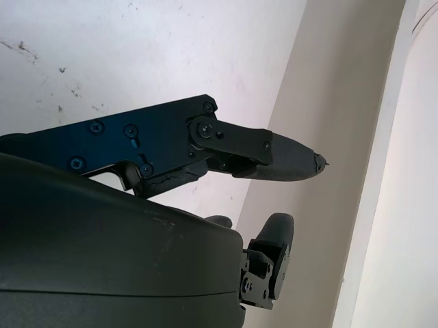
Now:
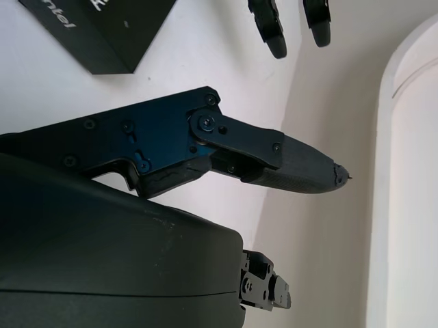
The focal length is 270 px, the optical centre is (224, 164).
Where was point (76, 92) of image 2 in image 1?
out of view
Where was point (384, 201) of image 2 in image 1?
[383, 137]
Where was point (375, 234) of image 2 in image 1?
[369, 167]
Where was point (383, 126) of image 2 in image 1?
[395, 63]
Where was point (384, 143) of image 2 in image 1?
[394, 81]
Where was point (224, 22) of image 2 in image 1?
out of view
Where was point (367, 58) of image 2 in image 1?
out of view
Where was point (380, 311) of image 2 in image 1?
[362, 233]
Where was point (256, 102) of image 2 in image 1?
[264, 31]
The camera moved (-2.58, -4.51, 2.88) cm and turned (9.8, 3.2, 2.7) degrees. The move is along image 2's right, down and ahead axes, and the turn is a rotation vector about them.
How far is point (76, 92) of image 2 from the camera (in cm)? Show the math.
Same point in image 1: out of view, so can't triangulate
Depth ≈ 18.6 cm
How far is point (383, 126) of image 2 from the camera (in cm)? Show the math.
Same point in image 1: (395, 63)
Lens distortion: small
Corrected for the turn = (395, 63) rotated by (-9.8, -3.2, -2.7) degrees = (364, 108)
Disparity in x = 364 − 383 = -19 px
Pixels from centre = 364 − 224 = 140 px
Depth = (focal length × move right − pixels from centre × move ahead) ÷ disparity = (270 × (-2.58) − 140 × 2.88) ÷ (-19) = (-696.6 − 403.2) ÷ (-19) = -1099.8 ÷ (-19) = 57.9 cm
